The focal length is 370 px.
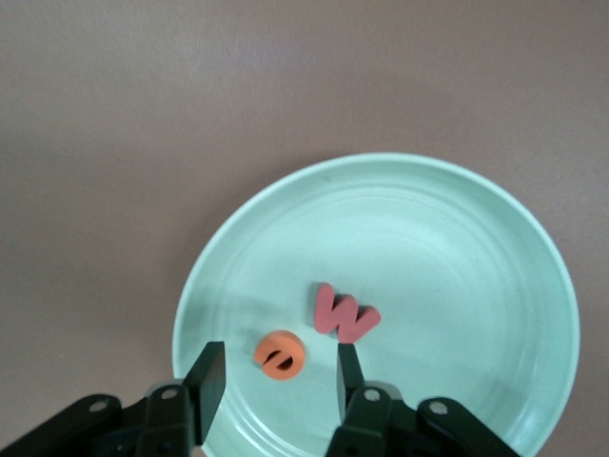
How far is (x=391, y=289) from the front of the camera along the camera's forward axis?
0.642 feet

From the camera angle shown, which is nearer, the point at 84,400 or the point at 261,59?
the point at 84,400

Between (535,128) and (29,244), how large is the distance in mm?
272

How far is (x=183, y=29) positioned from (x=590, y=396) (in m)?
0.300

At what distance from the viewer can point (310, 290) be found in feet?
0.640

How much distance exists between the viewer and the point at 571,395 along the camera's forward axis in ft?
0.698

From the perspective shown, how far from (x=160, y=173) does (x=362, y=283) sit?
0.119 metres

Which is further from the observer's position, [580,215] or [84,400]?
[580,215]

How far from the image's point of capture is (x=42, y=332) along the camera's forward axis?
201mm

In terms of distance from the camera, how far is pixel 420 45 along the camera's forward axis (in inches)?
7.14

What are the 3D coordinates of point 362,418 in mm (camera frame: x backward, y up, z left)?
(-104, -53, -16)

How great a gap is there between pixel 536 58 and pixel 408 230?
107 millimetres

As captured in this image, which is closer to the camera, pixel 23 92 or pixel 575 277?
pixel 23 92

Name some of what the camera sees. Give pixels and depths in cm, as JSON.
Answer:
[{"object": "plate", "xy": [457, 238], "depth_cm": 18.9}]

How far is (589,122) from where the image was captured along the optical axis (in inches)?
7.43

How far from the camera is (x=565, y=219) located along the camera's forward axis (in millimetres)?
197

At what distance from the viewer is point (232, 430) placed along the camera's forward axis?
19.9cm

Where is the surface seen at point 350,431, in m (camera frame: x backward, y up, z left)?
(-0.093, -0.051, -0.011)
